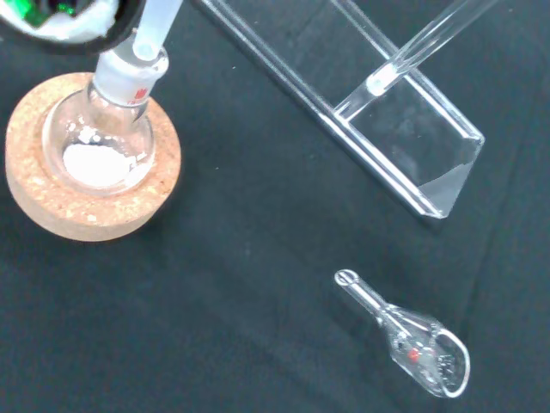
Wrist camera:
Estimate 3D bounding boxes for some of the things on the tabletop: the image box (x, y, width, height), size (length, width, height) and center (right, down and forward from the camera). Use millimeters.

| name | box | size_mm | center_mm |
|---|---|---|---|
| glass weighing funnel | [335, 269, 135, 129] | [104, 31, 30] | [78, 78, 319] |

